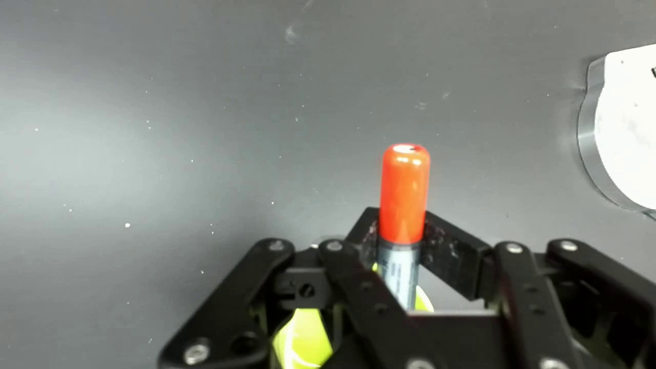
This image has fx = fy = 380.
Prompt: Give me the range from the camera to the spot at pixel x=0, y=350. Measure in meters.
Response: I'd say 0.231 m.

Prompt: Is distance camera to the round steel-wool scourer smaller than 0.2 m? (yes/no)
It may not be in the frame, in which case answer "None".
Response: None

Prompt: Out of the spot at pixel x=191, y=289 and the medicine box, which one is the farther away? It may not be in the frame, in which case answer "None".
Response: None

